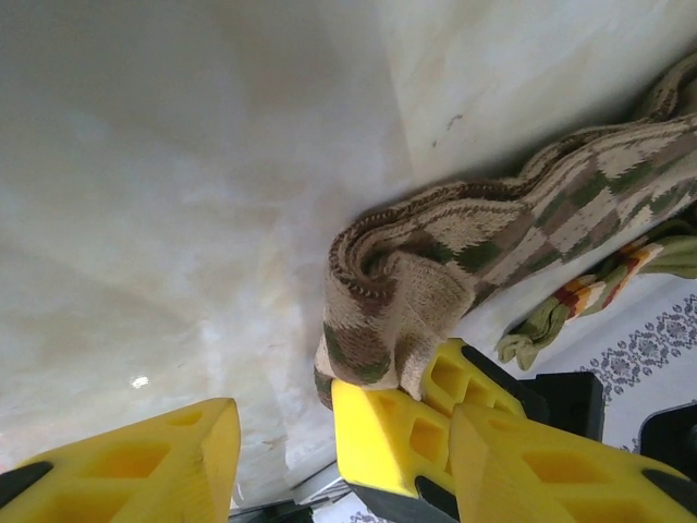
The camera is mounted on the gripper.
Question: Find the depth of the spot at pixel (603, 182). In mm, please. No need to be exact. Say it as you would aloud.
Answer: one hundred twenty millimetres

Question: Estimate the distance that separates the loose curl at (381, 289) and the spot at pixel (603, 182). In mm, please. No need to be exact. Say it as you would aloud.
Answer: seventy-eight millimetres

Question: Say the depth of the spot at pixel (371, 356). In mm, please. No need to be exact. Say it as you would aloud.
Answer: one hundred two millimetres

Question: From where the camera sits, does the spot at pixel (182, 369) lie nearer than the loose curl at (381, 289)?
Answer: no

